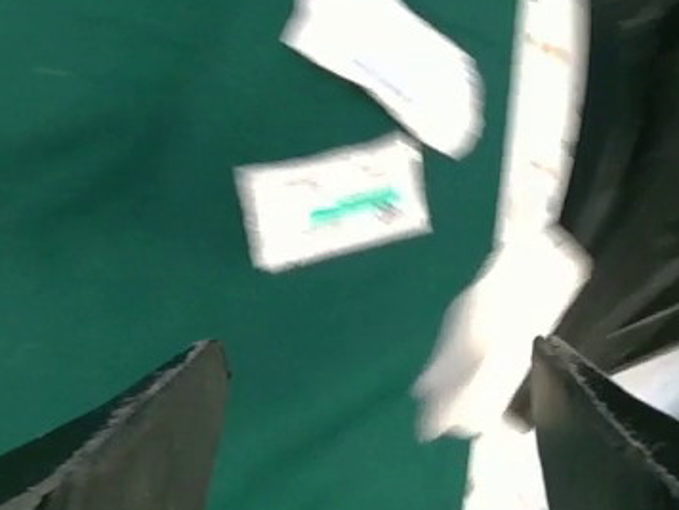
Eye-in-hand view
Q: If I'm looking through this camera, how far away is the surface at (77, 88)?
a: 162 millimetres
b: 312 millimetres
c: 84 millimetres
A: b: 312 millimetres
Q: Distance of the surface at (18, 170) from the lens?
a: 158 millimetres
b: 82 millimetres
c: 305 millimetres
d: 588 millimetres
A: c: 305 millimetres
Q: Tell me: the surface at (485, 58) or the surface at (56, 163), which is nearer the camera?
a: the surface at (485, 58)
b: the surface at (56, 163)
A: b: the surface at (56, 163)
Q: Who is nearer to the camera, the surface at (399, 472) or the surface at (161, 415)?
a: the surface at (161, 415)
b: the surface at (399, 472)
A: a: the surface at (161, 415)
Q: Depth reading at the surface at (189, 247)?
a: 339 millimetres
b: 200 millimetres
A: a: 339 millimetres
